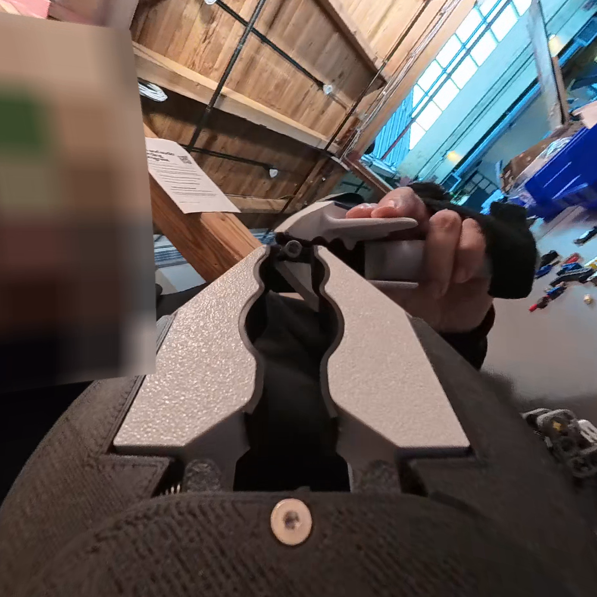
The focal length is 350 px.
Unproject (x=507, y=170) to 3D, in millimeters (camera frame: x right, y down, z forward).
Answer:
(1008, -637, 1677)

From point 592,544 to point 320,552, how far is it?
41mm

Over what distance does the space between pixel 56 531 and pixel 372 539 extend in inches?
1.82

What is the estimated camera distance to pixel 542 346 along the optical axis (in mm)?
320

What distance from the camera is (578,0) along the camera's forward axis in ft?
15.16

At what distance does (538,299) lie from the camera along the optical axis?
0.44m

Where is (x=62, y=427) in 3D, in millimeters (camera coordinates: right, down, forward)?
(-45, 24, 67)

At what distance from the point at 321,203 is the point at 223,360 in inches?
5.01

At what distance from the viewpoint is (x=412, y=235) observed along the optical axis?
0.21m

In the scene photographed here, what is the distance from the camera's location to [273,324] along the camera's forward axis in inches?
17.44

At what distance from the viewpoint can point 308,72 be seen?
3849 mm

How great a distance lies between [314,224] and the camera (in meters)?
0.17

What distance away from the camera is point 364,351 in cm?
8.4

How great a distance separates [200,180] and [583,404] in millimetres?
1291

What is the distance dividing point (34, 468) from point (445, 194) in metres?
0.32

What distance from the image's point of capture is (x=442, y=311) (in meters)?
0.24

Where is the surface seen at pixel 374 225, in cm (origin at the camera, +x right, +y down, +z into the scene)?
(3.9, -3.9, 17.9)
